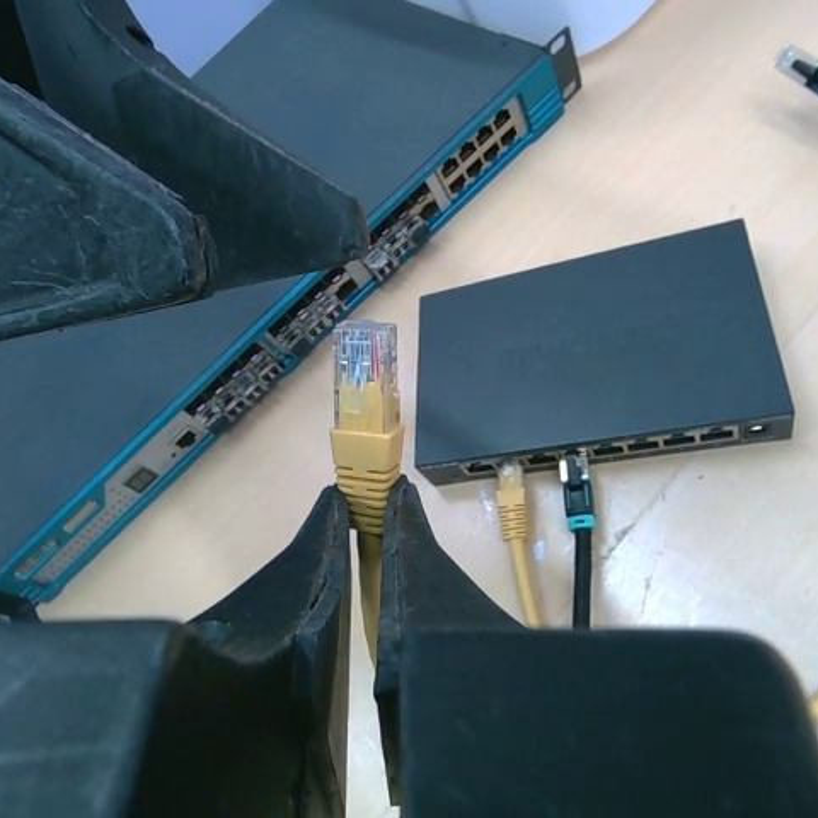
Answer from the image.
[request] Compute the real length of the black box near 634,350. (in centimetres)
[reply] about 16 centimeters
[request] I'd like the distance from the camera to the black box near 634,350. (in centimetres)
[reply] about 29 centimeters
